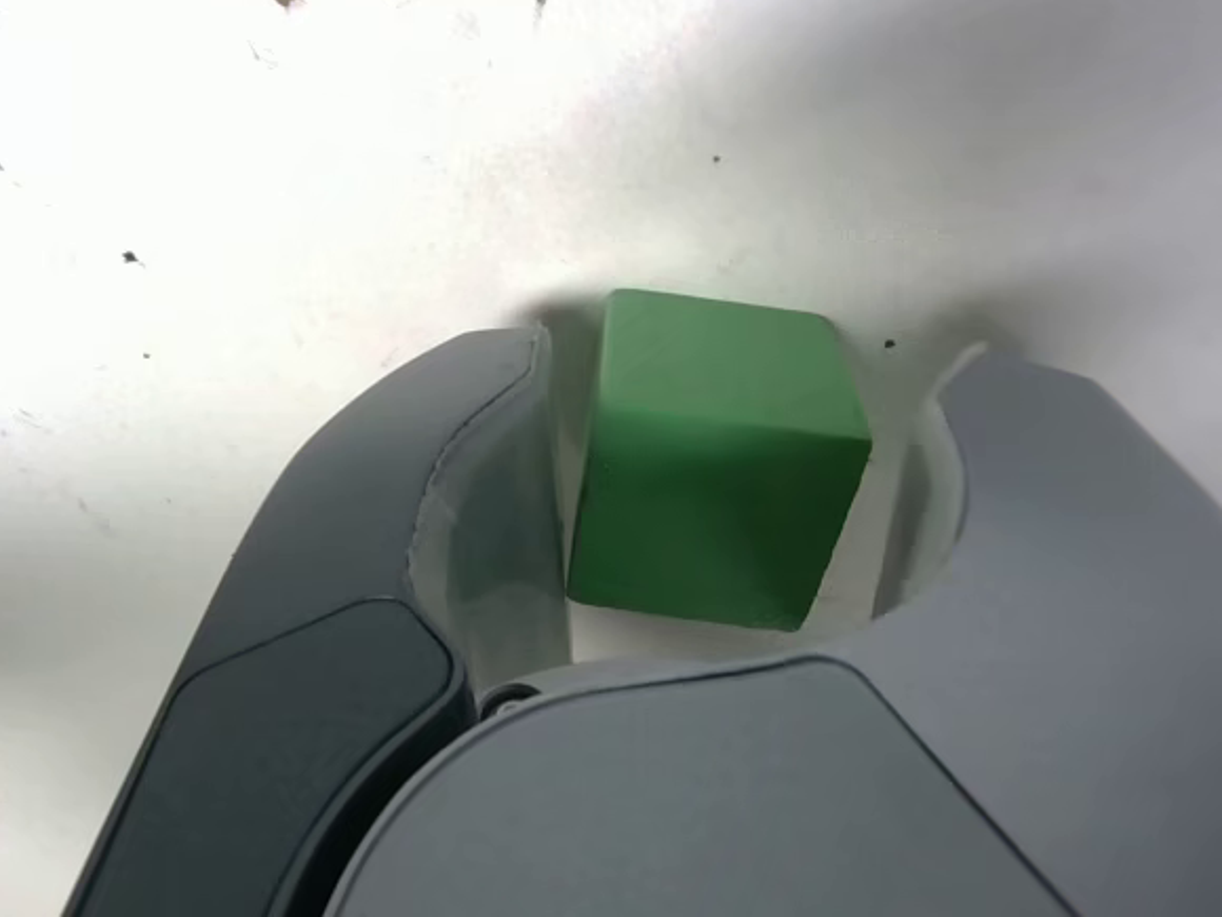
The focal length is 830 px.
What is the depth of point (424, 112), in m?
0.136
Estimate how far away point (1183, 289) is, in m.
0.139
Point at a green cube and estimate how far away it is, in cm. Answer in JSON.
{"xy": [727, 454], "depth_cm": 11.6}
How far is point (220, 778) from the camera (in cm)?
6.3
